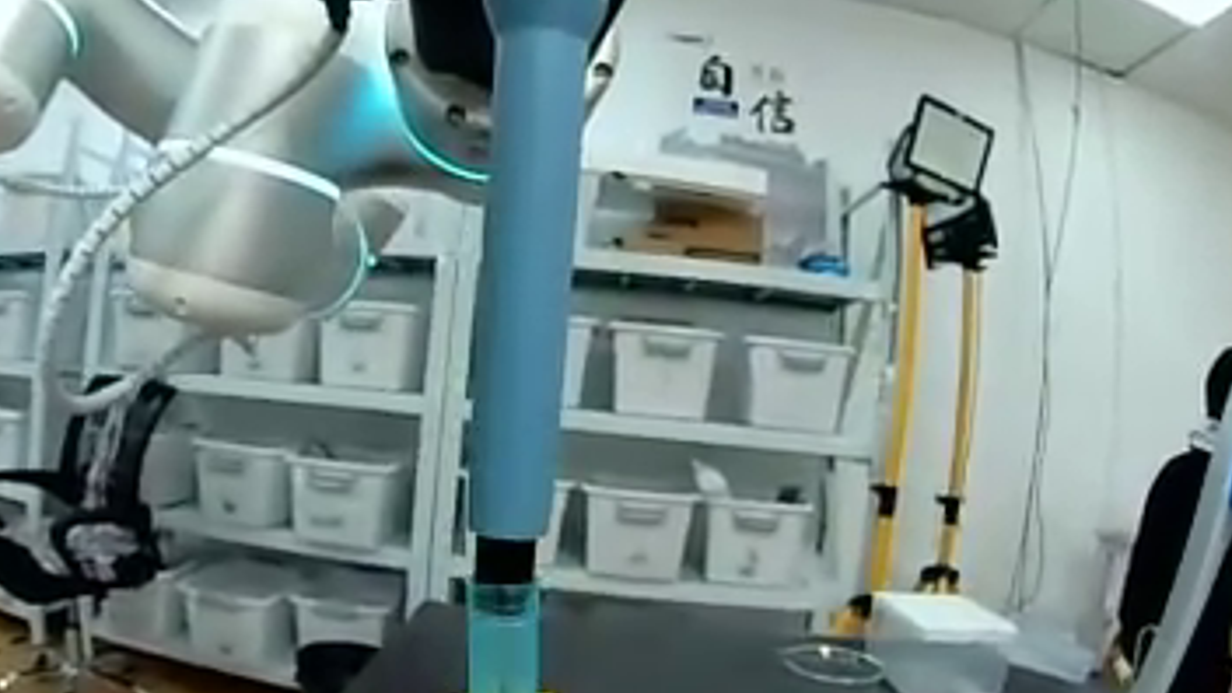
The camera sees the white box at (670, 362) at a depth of 185 cm.
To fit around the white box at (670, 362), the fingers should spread 25 cm.
